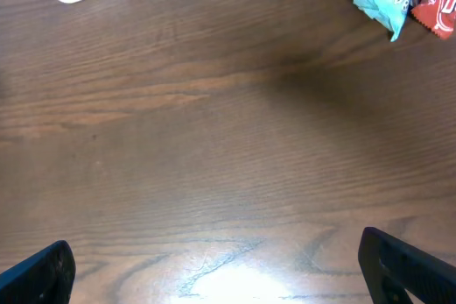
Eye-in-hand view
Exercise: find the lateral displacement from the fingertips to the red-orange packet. Right: 8.9 in.
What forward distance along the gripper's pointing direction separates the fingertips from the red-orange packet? 9.7 in.
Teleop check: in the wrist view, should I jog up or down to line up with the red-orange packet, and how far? Up: 3.3 in.
